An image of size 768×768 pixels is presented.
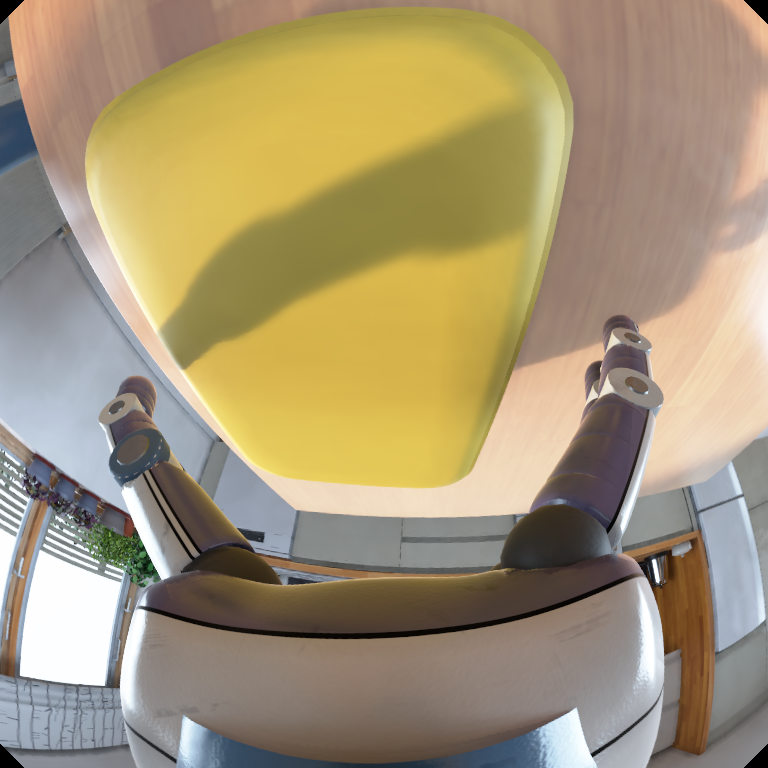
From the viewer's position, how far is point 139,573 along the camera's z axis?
1.25 metres

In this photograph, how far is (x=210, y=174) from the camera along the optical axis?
2.08 inches

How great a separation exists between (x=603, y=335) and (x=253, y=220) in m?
0.13

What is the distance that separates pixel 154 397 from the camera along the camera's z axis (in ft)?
0.36

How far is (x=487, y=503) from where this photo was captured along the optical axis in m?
0.40

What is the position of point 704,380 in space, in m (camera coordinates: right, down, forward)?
(0.288, -0.003, 0.181)

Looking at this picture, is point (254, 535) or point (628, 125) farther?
point (254, 535)

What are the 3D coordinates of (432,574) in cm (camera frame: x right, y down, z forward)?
(23.0, 90.2, 130.5)

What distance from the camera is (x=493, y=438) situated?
0.870 ft

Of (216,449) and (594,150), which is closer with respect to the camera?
(594,150)

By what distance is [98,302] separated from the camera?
1.07 meters

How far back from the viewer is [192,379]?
11.1 cm

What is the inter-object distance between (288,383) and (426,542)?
158.1 centimetres

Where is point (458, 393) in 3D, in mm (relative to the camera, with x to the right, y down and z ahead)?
(25, 3, 105)

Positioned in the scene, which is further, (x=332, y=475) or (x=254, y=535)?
(x=254, y=535)

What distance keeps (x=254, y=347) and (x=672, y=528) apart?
2169mm

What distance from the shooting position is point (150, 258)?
6.9 cm

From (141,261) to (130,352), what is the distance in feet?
5.86

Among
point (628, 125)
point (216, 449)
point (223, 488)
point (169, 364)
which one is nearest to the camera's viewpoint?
point (628, 125)

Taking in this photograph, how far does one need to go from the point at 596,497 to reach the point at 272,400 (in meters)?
0.11

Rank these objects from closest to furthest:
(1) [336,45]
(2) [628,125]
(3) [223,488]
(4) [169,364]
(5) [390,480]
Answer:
(1) [336,45], (2) [628,125], (5) [390,480], (4) [169,364], (3) [223,488]

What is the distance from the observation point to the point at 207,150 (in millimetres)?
48

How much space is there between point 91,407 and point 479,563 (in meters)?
2.02
